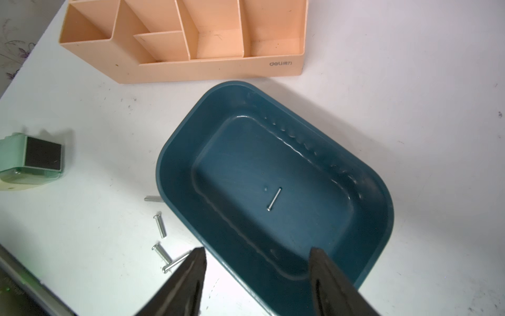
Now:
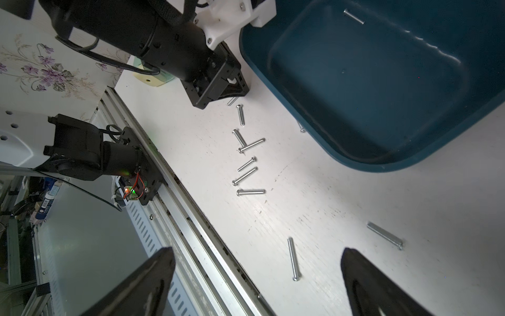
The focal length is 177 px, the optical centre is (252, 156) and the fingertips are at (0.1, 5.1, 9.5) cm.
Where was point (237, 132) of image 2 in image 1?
[158, 247]
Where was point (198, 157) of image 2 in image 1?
[109, 285]
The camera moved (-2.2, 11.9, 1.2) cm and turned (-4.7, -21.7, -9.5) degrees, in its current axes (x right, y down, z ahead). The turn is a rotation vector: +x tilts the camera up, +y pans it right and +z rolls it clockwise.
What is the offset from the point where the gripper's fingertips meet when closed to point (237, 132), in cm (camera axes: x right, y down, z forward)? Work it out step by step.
Match in image 1: (158, 247)
Lens distortion: small, but non-square pixels can throw off triangulation
Depth ≈ 28.4 cm
Right of the camera ≈ -2.4 cm
Down from the camera ≈ -3.6 cm
From the fingertips = (right, down, depth) - fingertips = (-2.4, -3.6, 28.4) - (0.1, 5.1, 9.5) = (-2.5, -8.7, 18.9) cm
If I closed now, would that point be between the fingertips? no
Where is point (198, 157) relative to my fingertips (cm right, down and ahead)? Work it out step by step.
Match in image 1: (109, 285)
Lens distortion: small, but non-square pixels can throw off triangulation
Depth ≈ 32.0 cm
Right of the camera = (x - centre x) × depth / focal length = (198 - 252) × 32.0 / 177 = -9.8 cm
Down from the camera = (y - centre y) × depth / focal length = (157 - 156) × 32.0 / 177 = 0.2 cm
From the fingertips = (right, down, depth) - fingertips = (-9.8, 0.2, 32.0) - (0.1, 5.1, 9.5) = (-9.9, -4.9, 22.5) cm
If I closed now, would that point be between the fingertips? no
